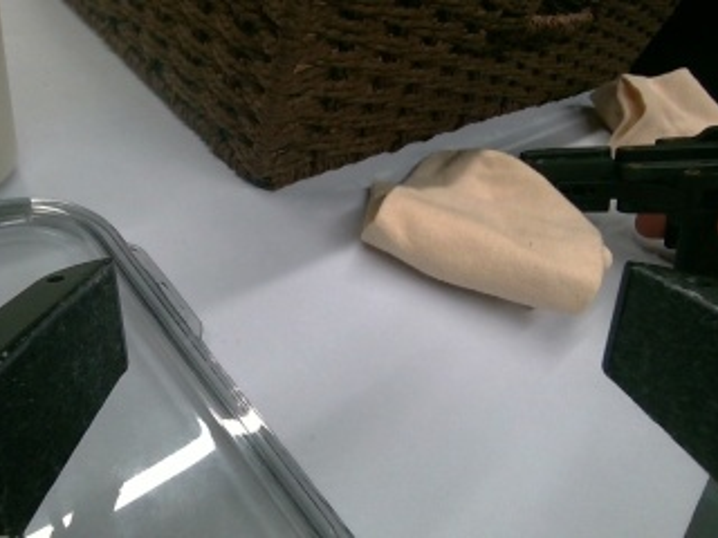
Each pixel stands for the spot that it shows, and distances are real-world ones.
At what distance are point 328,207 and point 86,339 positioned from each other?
0.465 feet

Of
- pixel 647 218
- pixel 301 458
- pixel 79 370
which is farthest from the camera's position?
pixel 647 218

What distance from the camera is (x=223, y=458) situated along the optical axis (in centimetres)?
12.2

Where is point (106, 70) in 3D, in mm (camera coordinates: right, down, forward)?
(-123, -97, 226)

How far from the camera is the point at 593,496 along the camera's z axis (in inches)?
6.04

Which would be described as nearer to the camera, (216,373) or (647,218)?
(216,373)

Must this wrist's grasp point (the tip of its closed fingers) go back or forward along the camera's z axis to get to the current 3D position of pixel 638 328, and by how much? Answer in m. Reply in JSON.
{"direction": "back", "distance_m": 0.024}

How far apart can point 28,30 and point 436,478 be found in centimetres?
27.6

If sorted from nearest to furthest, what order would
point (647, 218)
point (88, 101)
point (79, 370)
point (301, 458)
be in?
point (79, 370) < point (301, 458) < point (88, 101) < point (647, 218)

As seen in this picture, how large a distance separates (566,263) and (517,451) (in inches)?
2.71

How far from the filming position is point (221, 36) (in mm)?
179

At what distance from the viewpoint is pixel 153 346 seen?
0.136m

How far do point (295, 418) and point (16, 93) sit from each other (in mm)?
183

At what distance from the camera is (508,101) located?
12.27 inches

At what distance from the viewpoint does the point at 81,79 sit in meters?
0.215

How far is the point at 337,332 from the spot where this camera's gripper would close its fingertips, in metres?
0.056

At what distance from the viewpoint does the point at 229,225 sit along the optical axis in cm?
18.2

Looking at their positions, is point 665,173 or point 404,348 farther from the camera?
point 665,173

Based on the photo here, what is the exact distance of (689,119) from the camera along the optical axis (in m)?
0.321

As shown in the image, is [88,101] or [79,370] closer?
[79,370]

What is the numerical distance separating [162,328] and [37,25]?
0.202 m

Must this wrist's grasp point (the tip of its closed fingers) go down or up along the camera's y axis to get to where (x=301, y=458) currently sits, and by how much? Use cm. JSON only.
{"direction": "down", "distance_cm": 5.0}

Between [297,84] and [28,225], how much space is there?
0.103 m

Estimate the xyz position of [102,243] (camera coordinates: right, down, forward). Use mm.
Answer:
(-85, -9, 154)

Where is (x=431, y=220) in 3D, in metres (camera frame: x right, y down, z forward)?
(0.026, -0.018, 0.183)

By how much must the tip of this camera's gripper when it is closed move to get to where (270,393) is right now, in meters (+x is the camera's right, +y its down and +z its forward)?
(-0.025, 0.035, 0.029)

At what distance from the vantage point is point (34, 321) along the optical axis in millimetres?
62
